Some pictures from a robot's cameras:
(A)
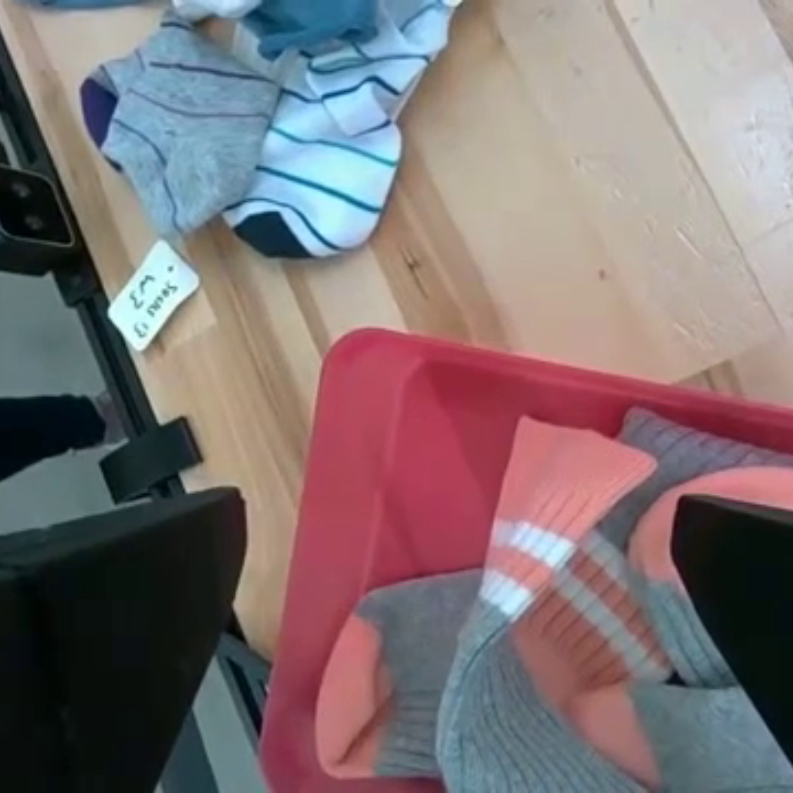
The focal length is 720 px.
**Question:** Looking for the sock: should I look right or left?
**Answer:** left

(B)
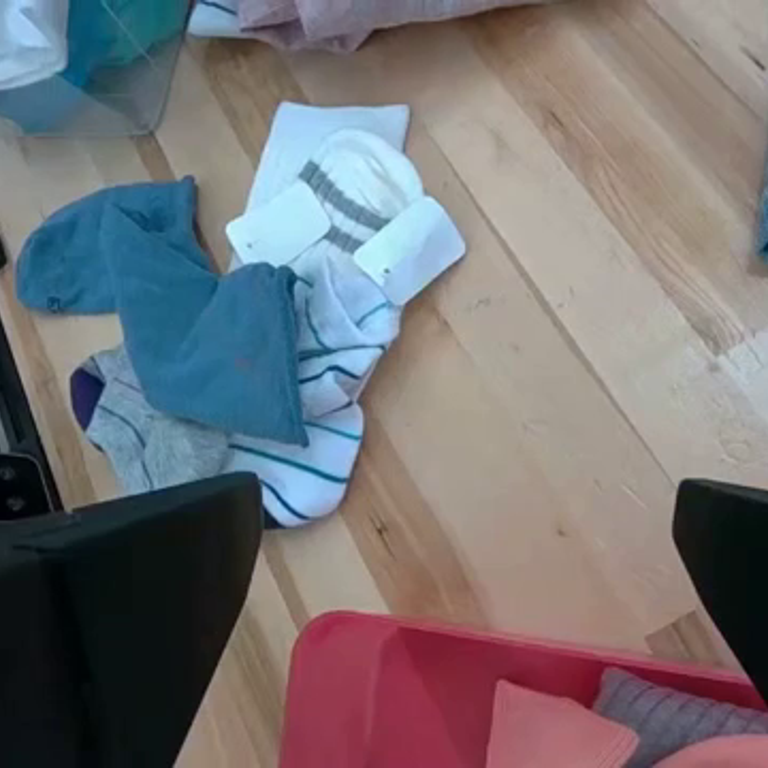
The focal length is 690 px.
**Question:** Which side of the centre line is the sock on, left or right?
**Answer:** left

